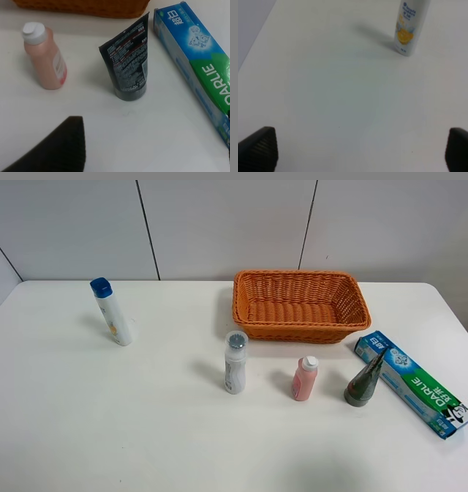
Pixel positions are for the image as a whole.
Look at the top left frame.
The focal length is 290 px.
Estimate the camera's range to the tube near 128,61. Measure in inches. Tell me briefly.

The tube near 128,61 has a depth from the camera of 14.0 inches.

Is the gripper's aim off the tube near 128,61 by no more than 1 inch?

No.

